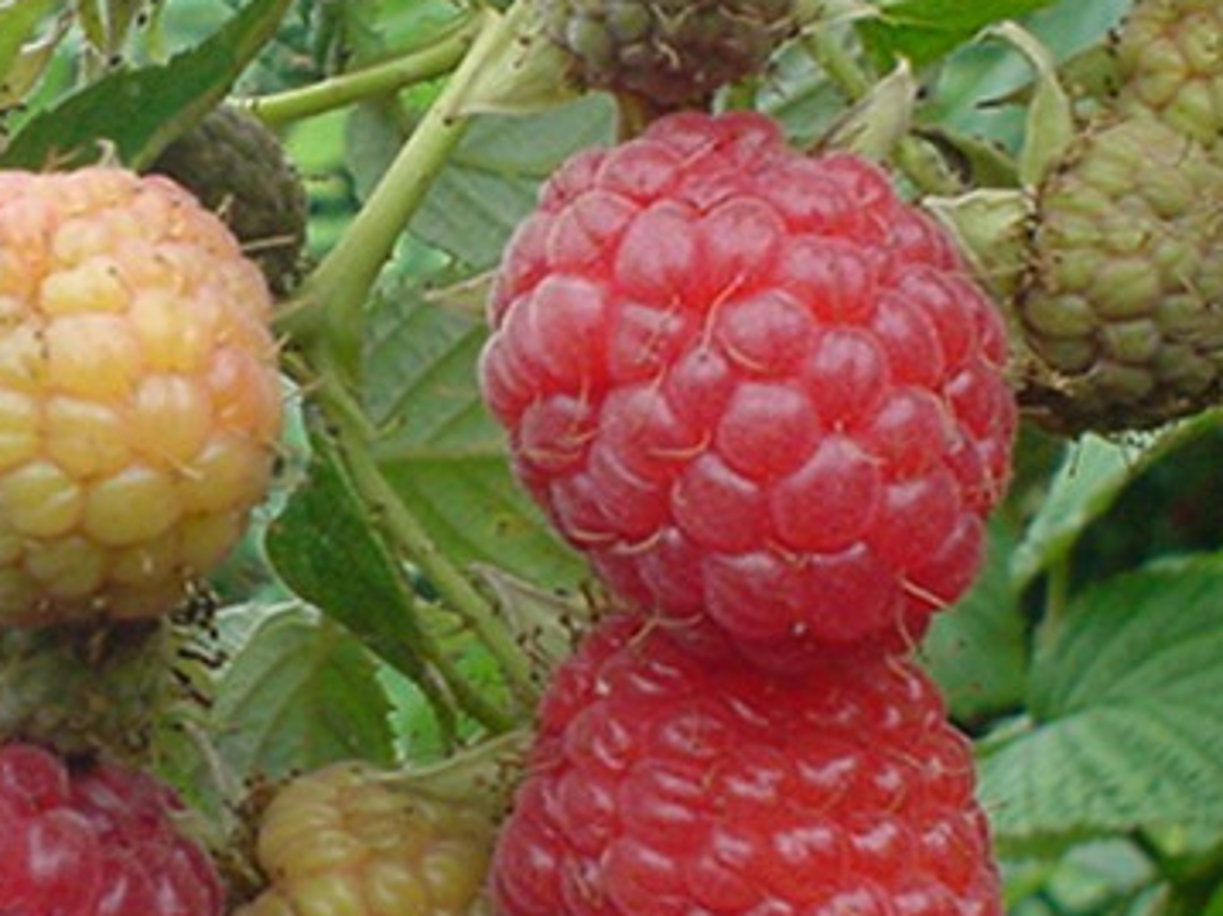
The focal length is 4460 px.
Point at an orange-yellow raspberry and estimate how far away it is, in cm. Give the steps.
Position in the image: (52, 394)
Edges: (29, 623), (73, 172)
Size in the image = √((73 - 29)² + (623 - 172)²) = 453 px
Physical size ≈ 1.6 cm
Depth = focal length · physical size / size in the image = 4460 · 1.6 / 453 = 15.8 cm
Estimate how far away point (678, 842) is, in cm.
16.8
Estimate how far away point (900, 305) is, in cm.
16.4
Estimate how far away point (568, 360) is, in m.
0.164
